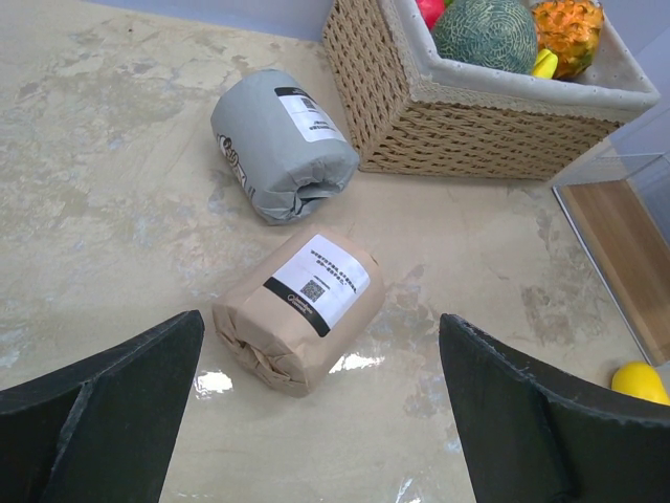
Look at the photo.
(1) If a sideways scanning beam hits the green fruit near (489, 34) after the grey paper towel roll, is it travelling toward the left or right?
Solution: Right
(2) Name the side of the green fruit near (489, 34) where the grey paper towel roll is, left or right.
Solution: Left
